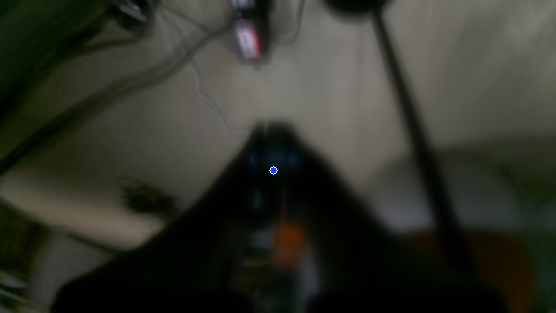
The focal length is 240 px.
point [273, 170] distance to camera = 0.091 m.
